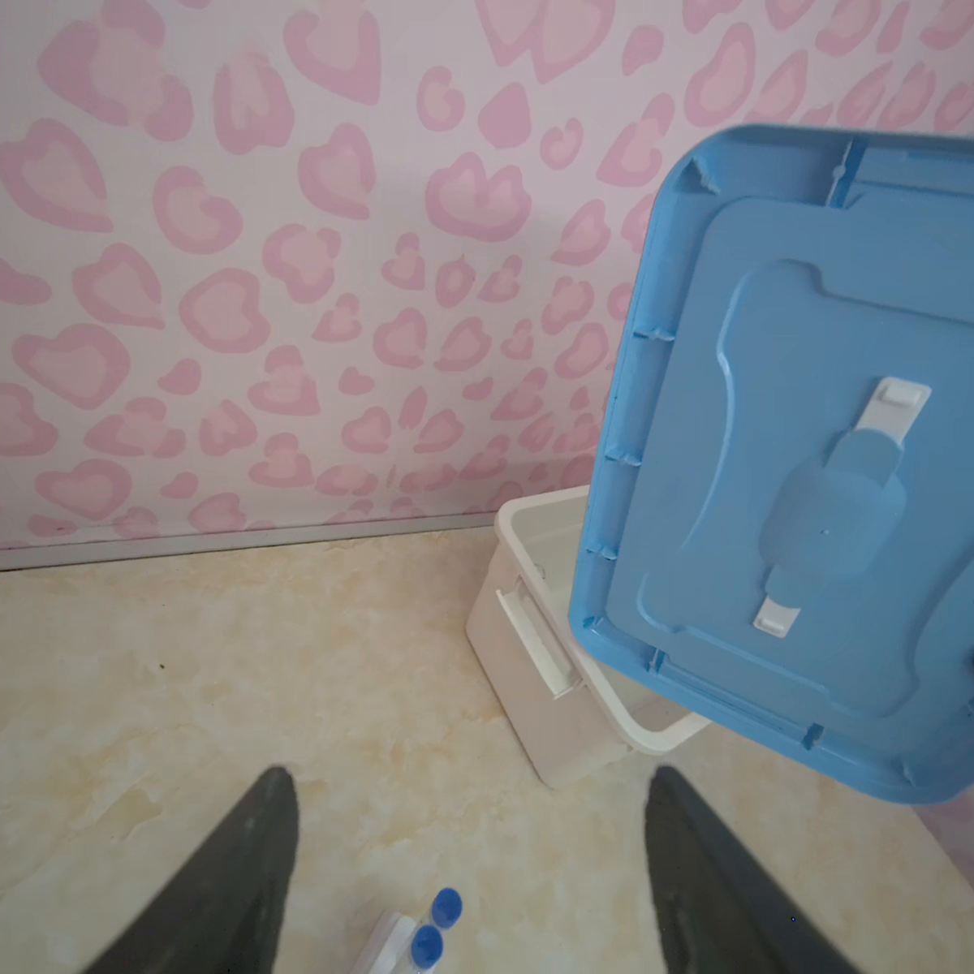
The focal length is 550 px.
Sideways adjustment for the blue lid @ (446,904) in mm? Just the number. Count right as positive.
-8
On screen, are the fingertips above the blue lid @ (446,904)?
yes
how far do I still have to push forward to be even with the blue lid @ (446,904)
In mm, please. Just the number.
109
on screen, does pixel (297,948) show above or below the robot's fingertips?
below
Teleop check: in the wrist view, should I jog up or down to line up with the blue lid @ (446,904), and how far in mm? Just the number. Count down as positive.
+237
